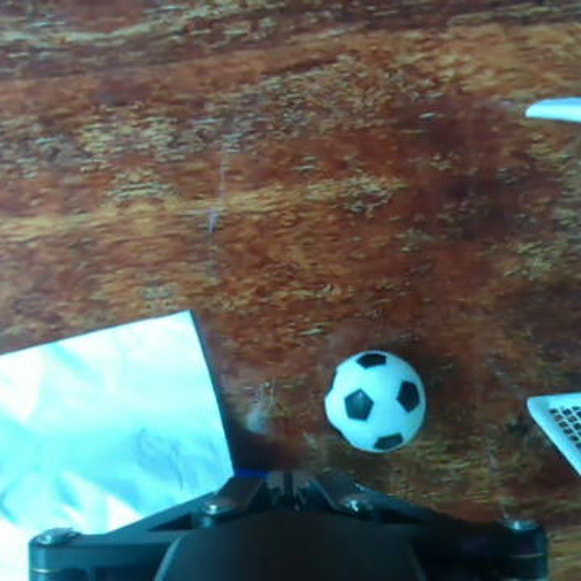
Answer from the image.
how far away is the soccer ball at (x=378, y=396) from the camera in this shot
24.8 cm
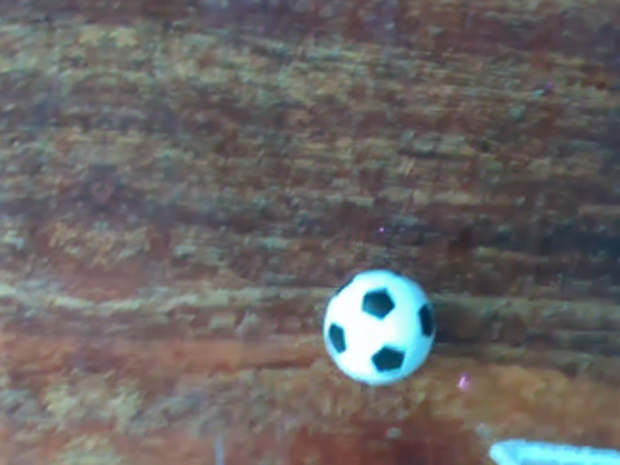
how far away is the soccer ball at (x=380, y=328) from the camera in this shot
26.9 cm
